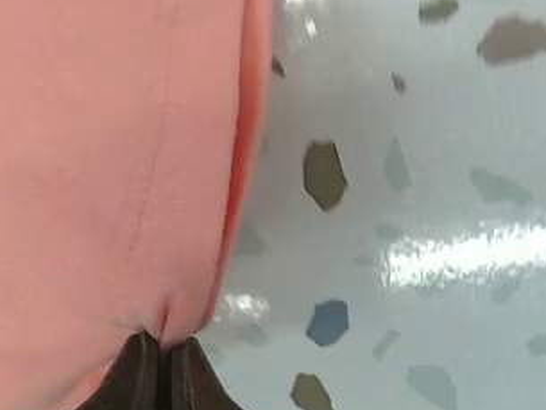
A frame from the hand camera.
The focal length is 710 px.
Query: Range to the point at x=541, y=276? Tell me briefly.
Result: The camera is separated from the point at x=541, y=276 by 0.213 meters.
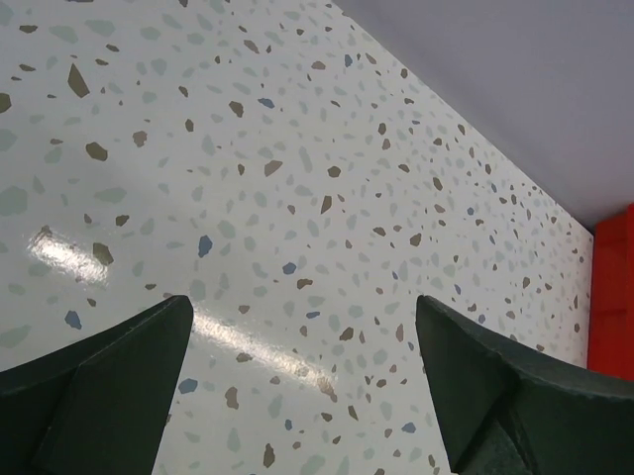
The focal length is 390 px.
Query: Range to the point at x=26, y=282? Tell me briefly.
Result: The camera is separated from the point at x=26, y=282 by 0.287 meters.
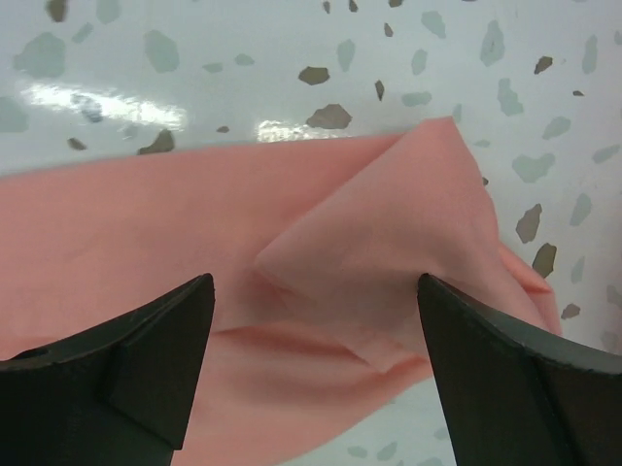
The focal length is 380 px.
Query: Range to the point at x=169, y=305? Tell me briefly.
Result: The camera is separated from the point at x=169, y=305 by 0.110 meters.
